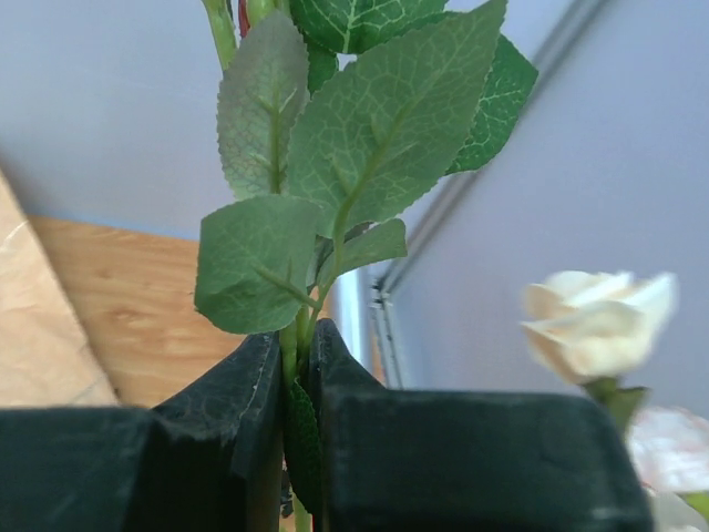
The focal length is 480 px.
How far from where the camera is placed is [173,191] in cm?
64.9

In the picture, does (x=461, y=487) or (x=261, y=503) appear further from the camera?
(x=261, y=503)

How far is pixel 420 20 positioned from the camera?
0.326ft

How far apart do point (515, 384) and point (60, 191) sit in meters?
0.637

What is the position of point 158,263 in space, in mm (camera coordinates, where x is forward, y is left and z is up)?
(667, 283, 4)

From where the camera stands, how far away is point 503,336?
591mm

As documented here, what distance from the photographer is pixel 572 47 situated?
1.793 feet

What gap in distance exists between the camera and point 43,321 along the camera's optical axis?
1.735 feet

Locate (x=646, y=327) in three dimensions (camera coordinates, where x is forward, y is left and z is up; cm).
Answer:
(16.7, -9.8, -2.1)

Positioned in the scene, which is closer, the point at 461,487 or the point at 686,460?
the point at 461,487

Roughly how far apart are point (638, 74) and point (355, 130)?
19.46 inches

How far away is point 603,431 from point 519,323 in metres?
0.567

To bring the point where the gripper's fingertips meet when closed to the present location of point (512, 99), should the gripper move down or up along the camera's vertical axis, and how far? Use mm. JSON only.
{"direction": "up", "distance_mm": 53}

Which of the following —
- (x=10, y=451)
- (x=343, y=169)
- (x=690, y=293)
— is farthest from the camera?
(x=690, y=293)

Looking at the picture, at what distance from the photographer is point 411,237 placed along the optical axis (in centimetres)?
78.0

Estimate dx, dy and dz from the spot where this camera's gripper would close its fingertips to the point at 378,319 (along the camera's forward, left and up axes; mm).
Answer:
(658, -56, -73)

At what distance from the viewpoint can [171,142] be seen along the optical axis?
23.34 inches

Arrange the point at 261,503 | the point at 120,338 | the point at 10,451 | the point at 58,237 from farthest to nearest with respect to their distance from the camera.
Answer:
the point at 58,237, the point at 120,338, the point at 261,503, the point at 10,451

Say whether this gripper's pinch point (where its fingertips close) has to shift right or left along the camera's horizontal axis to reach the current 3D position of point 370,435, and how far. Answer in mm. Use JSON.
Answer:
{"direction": "right", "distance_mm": 18}

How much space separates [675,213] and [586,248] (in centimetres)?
8.9

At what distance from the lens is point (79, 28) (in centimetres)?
47.4

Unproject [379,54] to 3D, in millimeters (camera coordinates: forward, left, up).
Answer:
(84, -4, 37)

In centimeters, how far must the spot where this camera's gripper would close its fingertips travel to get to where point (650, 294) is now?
12.0

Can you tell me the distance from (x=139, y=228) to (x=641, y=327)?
0.675 m

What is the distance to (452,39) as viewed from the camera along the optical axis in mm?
84

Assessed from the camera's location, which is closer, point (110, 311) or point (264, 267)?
point (264, 267)

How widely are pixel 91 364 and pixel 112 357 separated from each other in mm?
37
